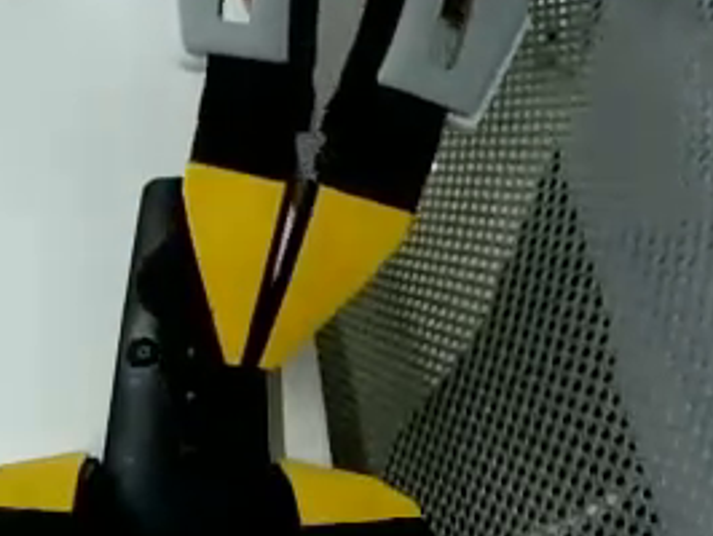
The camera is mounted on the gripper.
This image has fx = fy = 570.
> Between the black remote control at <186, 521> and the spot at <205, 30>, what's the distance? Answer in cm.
Straight line: 9.9 cm.
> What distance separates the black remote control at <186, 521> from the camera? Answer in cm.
Around 10.2 cm.
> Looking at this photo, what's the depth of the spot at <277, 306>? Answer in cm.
Approximately 12.8 cm.
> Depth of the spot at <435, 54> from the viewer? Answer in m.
Its depth is about 0.112 m.
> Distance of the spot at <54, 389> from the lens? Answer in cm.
Roughly 13.4 cm from the viewpoint.
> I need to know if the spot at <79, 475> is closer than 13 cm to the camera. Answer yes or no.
yes
